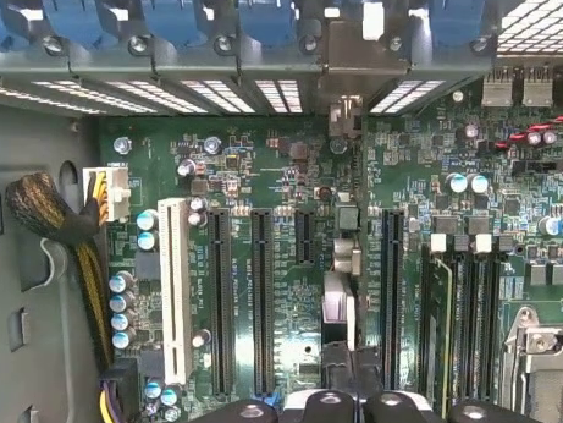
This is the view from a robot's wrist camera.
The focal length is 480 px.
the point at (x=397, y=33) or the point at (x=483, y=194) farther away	point at (x=483, y=194)
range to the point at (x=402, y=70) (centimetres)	11.5
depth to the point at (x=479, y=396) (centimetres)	22.7
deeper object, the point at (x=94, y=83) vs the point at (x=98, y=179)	point at (x=98, y=179)
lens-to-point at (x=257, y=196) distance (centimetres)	22.8
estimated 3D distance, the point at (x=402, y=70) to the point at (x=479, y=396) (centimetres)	18.2
